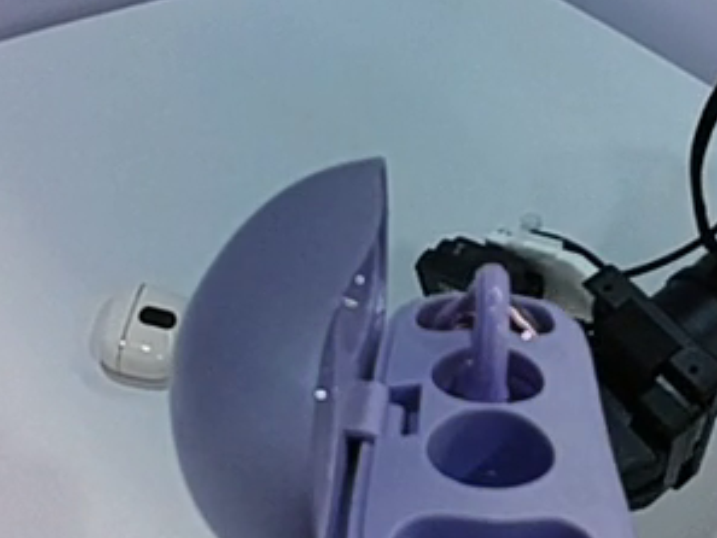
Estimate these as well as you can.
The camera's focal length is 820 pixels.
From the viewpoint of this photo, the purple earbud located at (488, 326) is 9.5 centimetres away.
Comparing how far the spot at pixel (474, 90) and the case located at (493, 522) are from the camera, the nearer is the case located at (493, 522).
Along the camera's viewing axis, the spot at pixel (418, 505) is 7.5 centimetres out.
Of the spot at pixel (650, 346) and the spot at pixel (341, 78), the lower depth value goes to the spot at pixel (650, 346).
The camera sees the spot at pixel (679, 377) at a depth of 27.0 centimetres.
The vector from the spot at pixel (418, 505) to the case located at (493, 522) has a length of 0.7 centimetres.
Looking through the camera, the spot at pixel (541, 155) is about 61.8 centimetres away.
